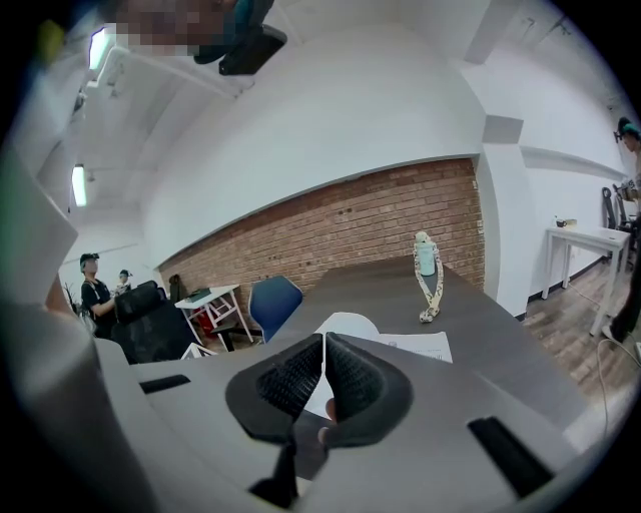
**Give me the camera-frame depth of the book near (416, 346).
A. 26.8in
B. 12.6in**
B

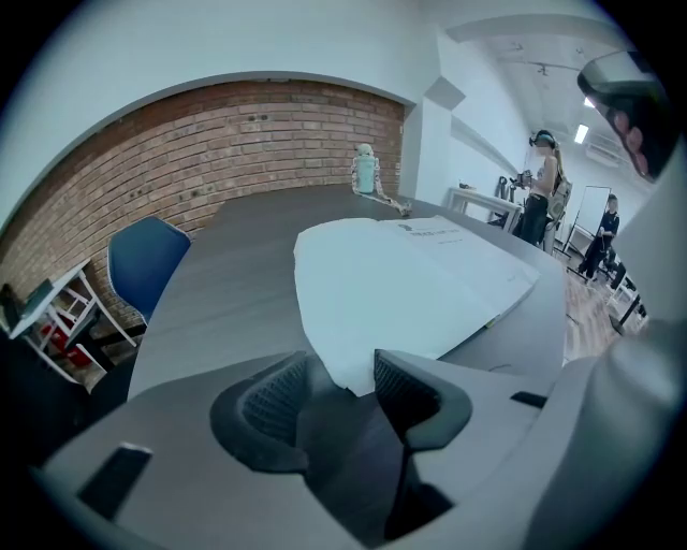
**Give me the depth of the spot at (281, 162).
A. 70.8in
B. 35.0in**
B

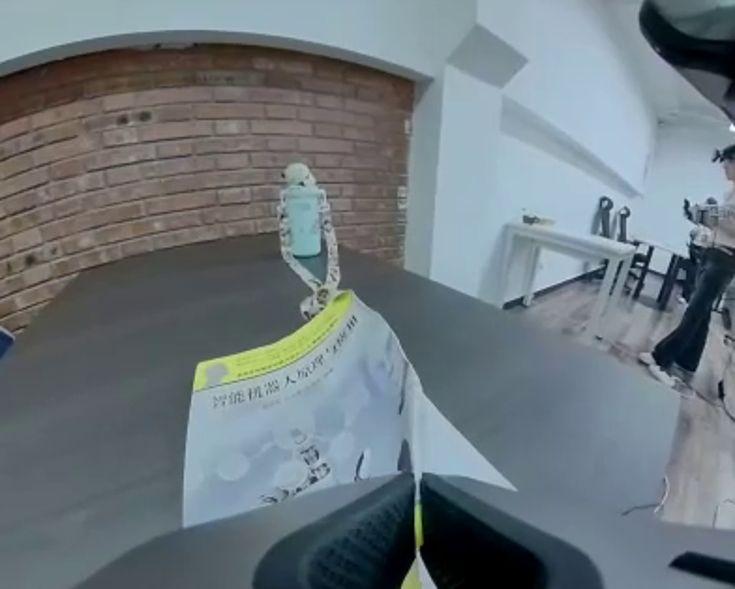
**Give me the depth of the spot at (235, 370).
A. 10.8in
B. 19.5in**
A

